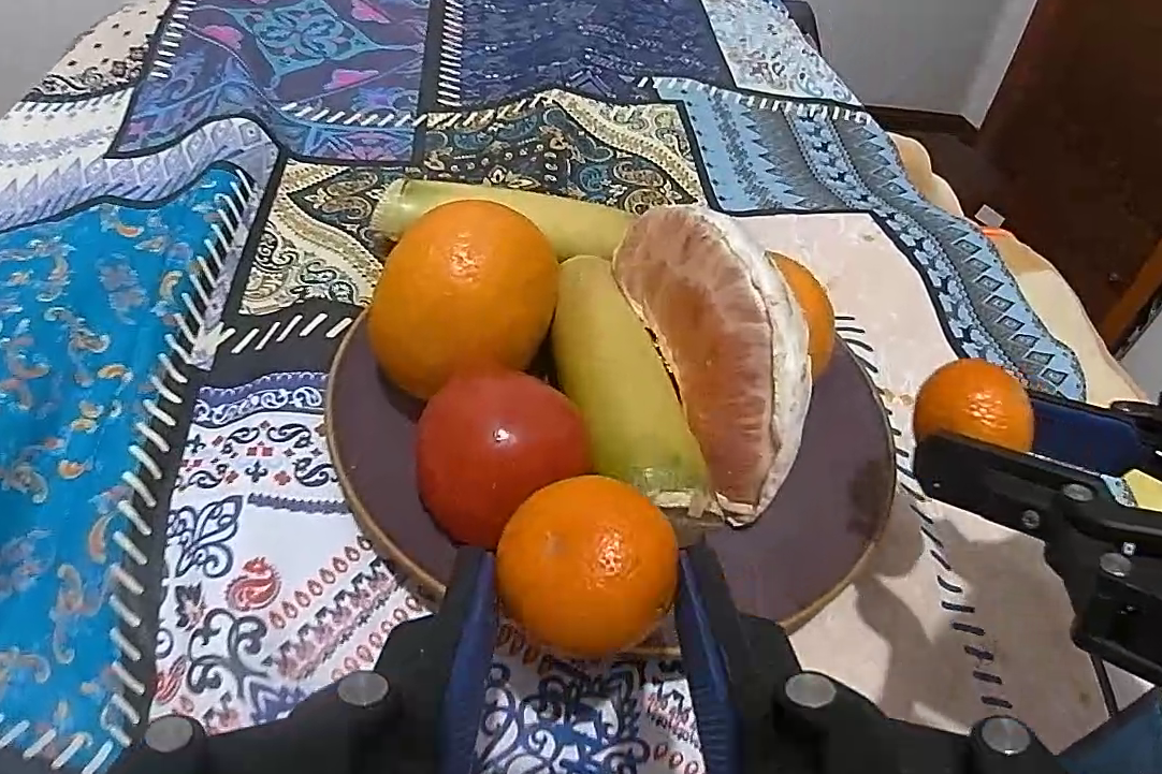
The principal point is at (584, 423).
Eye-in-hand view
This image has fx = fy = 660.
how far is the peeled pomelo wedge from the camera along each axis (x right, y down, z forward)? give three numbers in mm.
(38, -7, 196)
